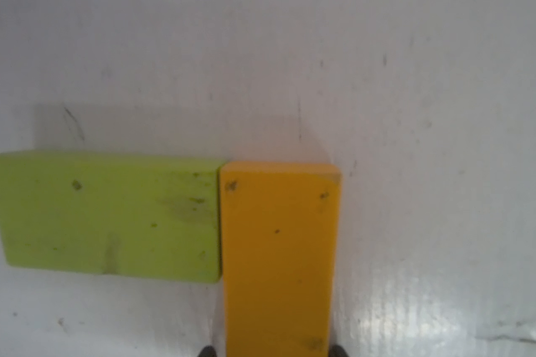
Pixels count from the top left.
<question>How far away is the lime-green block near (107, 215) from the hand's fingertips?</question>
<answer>The lime-green block near (107, 215) is 6.4 centimeters away.</answer>
